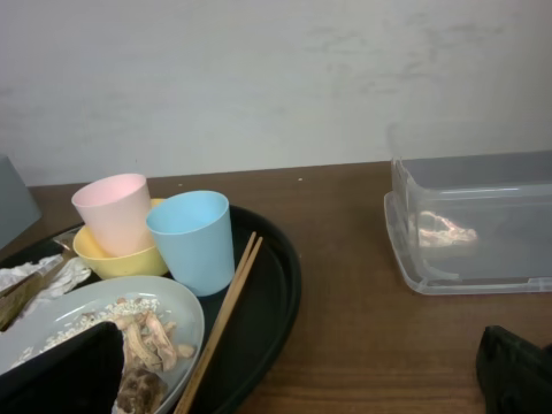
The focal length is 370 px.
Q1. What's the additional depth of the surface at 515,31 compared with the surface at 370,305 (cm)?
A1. 15.1

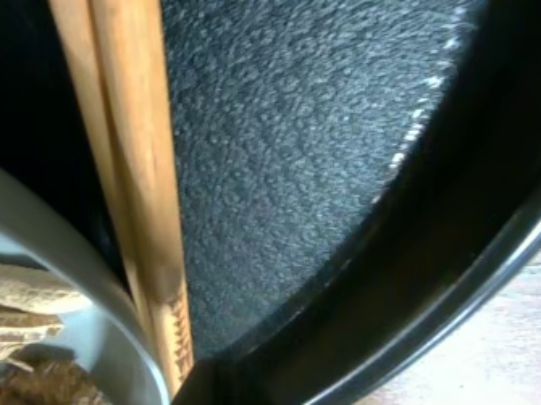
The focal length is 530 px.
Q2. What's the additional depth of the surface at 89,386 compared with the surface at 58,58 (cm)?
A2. 4.9

